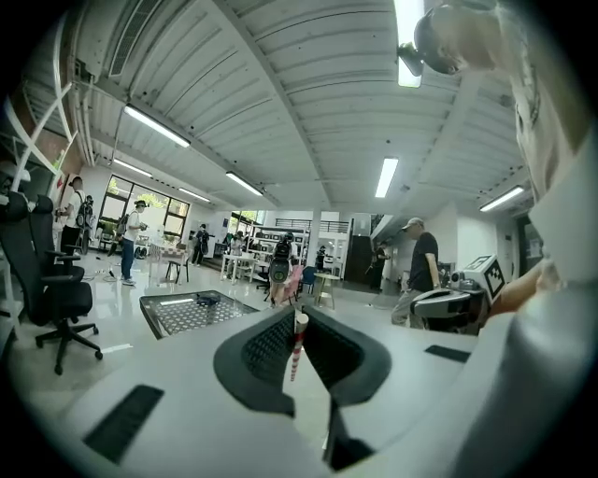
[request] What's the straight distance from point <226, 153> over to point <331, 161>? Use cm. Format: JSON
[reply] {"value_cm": 214.5}
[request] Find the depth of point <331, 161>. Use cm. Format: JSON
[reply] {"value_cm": 245.9}
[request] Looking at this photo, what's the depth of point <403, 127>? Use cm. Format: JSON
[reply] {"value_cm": 134.8}
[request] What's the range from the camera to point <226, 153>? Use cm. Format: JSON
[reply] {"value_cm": 249.9}
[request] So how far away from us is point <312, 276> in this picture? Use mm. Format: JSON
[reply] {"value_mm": 3649}
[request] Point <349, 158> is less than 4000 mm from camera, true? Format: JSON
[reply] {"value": true}
